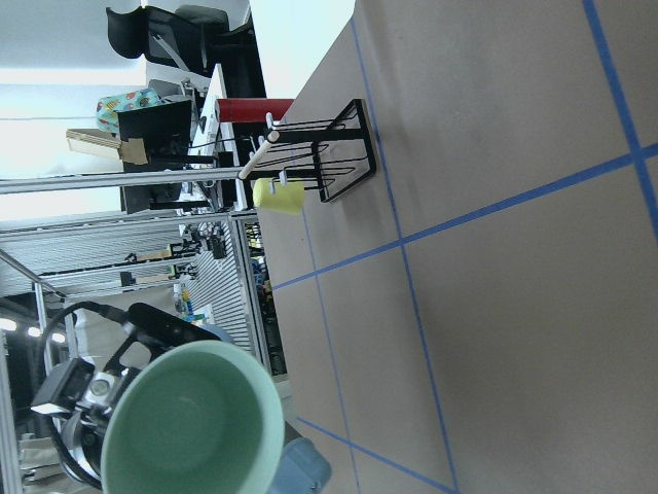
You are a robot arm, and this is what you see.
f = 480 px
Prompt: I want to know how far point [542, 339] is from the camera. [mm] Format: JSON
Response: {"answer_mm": 534}

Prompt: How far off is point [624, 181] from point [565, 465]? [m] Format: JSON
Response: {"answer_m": 0.317}

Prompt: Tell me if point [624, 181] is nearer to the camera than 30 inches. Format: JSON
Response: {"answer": true}

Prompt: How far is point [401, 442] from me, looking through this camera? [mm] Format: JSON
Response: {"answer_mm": 863}

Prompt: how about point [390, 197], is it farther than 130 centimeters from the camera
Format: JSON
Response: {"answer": false}

